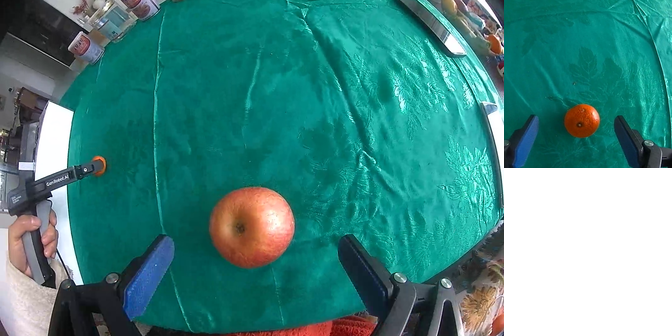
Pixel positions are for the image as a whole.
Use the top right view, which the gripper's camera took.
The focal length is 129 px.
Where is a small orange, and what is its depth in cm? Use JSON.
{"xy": [581, 120], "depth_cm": 11.2}
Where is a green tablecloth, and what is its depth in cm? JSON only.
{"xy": [556, 39], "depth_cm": 14.6}
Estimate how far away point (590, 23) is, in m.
0.156
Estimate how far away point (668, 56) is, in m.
0.168
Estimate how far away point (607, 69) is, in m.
0.148
